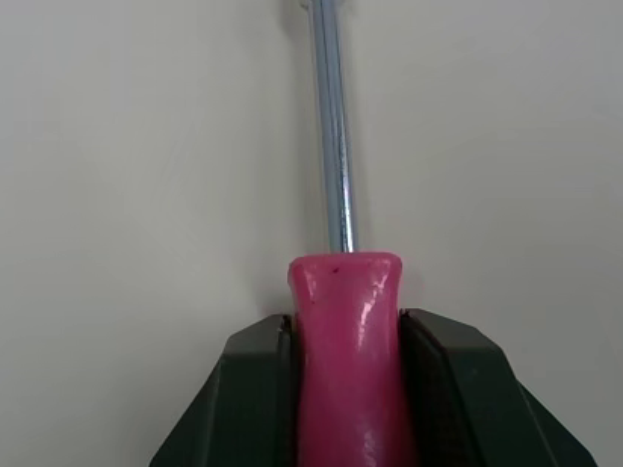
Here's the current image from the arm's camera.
Prompt: The surface at (576, 458) and the surface at (182, 163): which one is nearer to the camera?
Response: It looks like the surface at (576, 458) is nearer.

Prompt: The surface at (375, 167) and the surface at (215, 381): which one is nearer to the camera?
Response: It looks like the surface at (215, 381) is nearer.

Prompt: The surface at (233, 41) and the surface at (280, 319): which one is nearer to the camera?
Response: It looks like the surface at (280, 319) is nearer.

Prompt: From the camera, how far is the surface at (440, 383)?
Response: About 0.071 m from the camera.

Prompt: Distance of the surface at (375, 167) relative to the surface at (576, 458)?
Response: About 0.071 m, straight-line.

